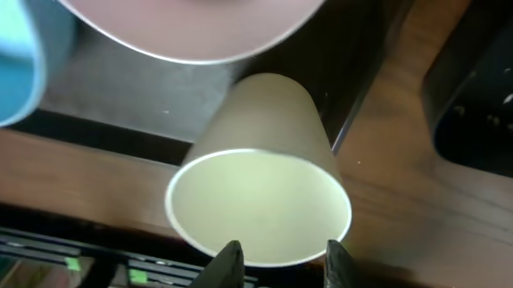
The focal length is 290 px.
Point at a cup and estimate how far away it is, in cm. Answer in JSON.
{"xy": [260, 193], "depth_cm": 17.2}
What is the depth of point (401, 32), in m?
0.153
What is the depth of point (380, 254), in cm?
29.1
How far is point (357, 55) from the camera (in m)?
0.161
